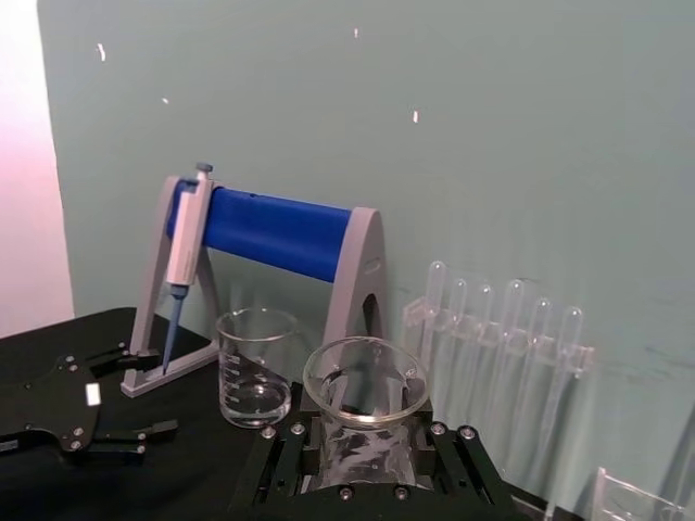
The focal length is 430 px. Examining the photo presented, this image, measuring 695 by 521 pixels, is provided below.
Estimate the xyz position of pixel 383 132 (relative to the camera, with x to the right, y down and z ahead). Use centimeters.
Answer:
(4.1, -13.6, 45.3)

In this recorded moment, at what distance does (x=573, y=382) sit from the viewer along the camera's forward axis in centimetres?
39.0

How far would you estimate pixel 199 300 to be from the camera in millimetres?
699

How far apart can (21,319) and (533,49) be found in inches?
40.50

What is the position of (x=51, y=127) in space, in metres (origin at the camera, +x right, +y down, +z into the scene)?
(-0.585, -0.266, 0.844)

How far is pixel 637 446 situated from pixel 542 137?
0.927 feet

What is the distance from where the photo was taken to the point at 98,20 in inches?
28.05

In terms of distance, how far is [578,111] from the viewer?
347mm

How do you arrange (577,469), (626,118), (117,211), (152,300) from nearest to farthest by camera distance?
(626,118) < (577,469) < (152,300) < (117,211)

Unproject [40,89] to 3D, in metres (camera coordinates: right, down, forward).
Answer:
(-0.581, -0.327, 0.808)

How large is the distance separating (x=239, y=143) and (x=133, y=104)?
257 mm

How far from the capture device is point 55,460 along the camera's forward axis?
42.0 cm

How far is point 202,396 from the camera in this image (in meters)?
0.548

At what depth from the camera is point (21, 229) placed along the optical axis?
0.839m

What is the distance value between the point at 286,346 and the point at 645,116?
40.0cm

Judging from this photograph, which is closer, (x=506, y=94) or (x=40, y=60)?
(x=506, y=94)

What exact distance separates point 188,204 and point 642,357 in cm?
45.9

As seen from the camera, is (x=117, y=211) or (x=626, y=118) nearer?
(x=626, y=118)

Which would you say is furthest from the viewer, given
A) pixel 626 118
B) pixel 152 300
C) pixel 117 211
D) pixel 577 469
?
pixel 117 211

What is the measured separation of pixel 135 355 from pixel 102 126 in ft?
1.842

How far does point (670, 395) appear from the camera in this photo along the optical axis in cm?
34.9

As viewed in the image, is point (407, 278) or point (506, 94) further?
point (407, 278)

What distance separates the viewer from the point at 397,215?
0.464 m
